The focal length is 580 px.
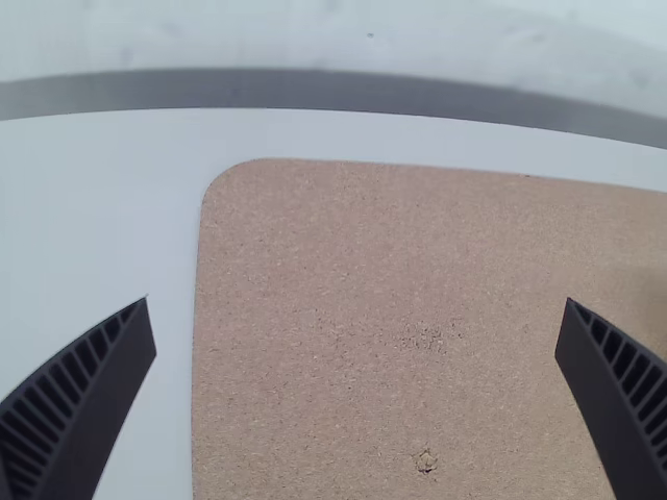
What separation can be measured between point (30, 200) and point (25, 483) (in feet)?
0.990

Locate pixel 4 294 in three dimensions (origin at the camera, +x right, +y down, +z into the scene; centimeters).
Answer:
(-21.2, 2.0, 28.1)

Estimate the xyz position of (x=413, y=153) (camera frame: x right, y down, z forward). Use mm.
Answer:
(36, -71, 380)

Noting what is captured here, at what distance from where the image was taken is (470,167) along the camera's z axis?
38.3cm

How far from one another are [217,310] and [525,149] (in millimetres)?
248

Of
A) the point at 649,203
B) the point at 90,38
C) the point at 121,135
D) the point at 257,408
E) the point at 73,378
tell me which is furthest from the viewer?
the point at 90,38

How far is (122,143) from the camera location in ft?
1.128

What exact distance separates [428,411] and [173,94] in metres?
0.566

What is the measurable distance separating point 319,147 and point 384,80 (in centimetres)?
37.7

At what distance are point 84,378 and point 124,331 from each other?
0.017 meters

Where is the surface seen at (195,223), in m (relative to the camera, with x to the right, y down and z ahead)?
(-0.096, -0.022, 0.327)

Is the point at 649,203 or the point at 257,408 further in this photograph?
the point at 649,203

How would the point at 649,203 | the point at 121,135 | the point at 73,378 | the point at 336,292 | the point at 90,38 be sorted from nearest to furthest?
the point at 73,378
the point at 336,292
the point at 121,135
the point at 649,203
the point at 90,38

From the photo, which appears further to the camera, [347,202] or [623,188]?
[623,188]

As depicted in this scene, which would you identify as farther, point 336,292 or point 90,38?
point 90,38

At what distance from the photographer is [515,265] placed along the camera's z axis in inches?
13.78

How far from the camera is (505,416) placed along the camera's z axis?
30.2 cm

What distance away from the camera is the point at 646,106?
2.494ft

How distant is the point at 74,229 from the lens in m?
0.309

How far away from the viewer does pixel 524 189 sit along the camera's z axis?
0.382 meters

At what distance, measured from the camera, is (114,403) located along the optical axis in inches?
4.02

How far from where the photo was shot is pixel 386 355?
0.307 meters

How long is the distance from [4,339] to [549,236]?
0.352 meters
